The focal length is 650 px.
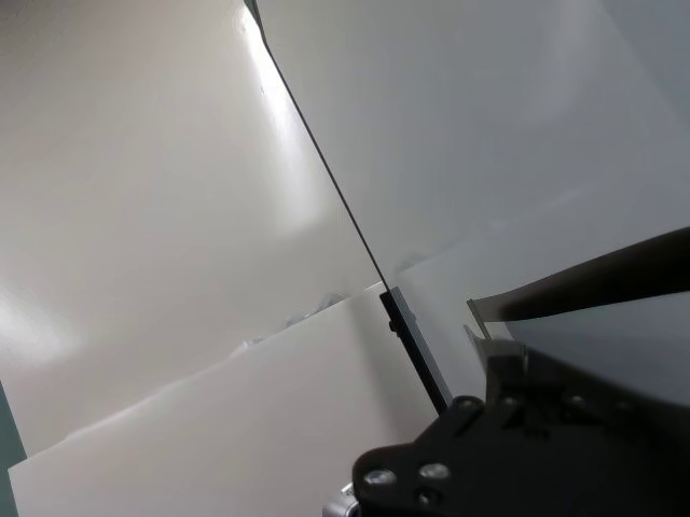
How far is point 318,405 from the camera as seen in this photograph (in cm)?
103.6

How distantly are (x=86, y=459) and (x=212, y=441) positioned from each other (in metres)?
0.22

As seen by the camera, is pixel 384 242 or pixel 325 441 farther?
pixel 325 441

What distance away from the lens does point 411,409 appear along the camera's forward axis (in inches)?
39.77

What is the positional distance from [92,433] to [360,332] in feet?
1.57

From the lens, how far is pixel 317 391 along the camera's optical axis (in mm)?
1043

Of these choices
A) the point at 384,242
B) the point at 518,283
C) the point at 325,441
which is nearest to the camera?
the point at 518,283

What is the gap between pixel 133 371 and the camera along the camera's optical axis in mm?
1219

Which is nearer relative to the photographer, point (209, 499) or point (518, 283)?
point (518, 283)

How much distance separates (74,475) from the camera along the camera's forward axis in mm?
1074

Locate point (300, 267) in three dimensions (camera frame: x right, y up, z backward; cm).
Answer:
(-10.3, -0.1, -122.7)

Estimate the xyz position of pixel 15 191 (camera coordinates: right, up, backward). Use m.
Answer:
(-0.716, 0.161, -1.391)

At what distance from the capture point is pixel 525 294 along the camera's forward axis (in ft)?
1.05

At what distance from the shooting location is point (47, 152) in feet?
4.62

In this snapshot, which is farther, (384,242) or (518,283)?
(384,242)

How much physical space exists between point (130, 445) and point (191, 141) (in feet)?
2.04

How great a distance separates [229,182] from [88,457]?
0.57 meters

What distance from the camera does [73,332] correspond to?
1265 mm

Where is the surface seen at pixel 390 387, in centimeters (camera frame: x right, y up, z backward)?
(5.7, -18.9, -102.6)

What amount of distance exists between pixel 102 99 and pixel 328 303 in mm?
702

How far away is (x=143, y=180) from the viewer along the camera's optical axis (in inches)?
53.09

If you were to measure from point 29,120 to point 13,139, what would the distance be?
55mm

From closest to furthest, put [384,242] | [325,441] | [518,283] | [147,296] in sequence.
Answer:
[518,283], [384,242], [325,441], [147,296]
